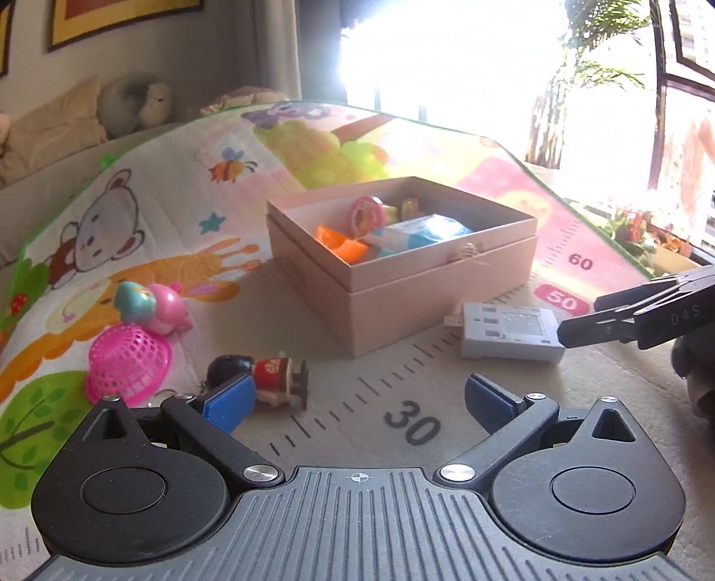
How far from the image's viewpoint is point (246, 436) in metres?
0.17

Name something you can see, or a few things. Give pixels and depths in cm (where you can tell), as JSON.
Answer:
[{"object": "pink open box", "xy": [429, 286], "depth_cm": 22.9}, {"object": "bright window", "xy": [447, 67]}, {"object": "black-haired doll keychain", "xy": [264, 380], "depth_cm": 17.9}, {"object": "white flat charger", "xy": [510, 331], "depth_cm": 21.5}, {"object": "pink mesh basket", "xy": [130, 362]}]

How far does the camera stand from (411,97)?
8.388 feet

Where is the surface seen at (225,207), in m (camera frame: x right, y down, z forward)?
(-0.215, -0.140, 0.493)

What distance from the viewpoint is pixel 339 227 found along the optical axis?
38.6cm

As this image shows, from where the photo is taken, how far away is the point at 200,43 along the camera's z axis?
3.147ft

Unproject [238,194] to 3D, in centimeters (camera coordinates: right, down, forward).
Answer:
(-19.5, -16.3, 49.9)

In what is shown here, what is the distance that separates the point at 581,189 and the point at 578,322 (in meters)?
1.77

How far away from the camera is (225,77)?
42.52 inches

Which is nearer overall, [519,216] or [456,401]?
[456,401]

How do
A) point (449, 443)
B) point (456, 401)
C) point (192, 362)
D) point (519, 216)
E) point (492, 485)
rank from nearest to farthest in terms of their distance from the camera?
point (492, 485), point (449, 443), point (456, 401), point (192, 362), point (519, 216)

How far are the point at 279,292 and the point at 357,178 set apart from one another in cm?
29.1

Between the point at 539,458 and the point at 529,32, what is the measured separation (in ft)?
7.08

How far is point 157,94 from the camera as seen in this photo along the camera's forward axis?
910mm

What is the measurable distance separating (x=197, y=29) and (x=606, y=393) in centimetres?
161.1

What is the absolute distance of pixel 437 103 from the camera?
236.5cm

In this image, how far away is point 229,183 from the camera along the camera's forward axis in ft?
1.65
